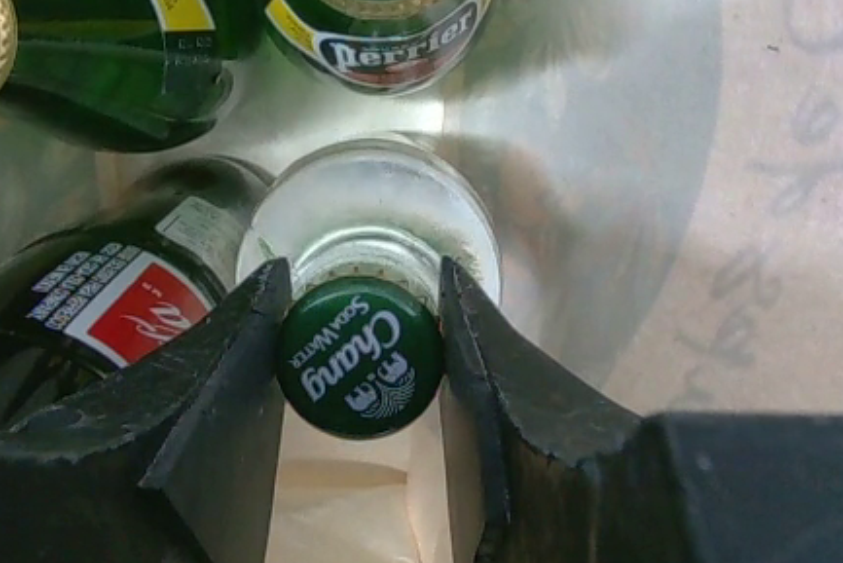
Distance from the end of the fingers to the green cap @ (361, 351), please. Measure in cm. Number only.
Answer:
2.6
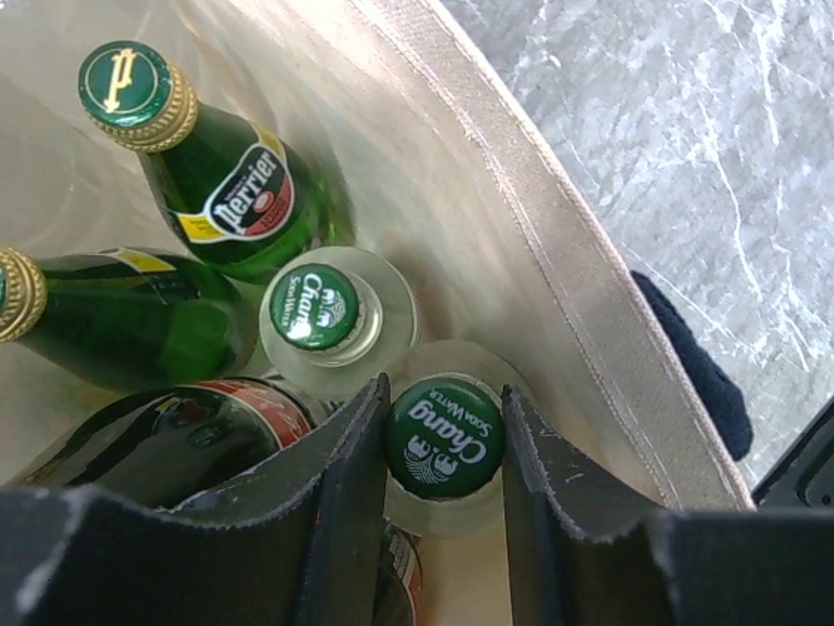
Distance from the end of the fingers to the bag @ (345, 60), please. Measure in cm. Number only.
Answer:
9.0
